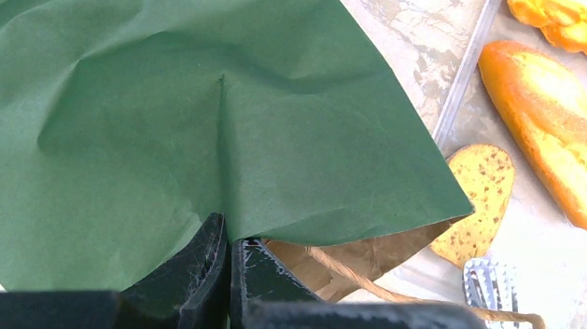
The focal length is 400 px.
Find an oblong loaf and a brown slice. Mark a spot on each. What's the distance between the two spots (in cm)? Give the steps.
Oblong loaf: pixel (534, 89), depth: about 34.8 cm
Brown slice: pixel (482, 166), depth: about 35.5 cm
Offset across the image: about 8.0 cm
Depth offset = 35.5 - 34.8 = 0.7 cm
Straight-line distance = sqrt(offset across the image^2 + depth offset^2) = sqrt(8.0^2 + 0.7^2) = 8.0 cm
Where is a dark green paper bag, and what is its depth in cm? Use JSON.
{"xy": [122, 80], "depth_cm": 24.2}
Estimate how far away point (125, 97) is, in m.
0.238
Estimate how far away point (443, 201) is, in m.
0.134
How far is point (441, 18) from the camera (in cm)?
37.6
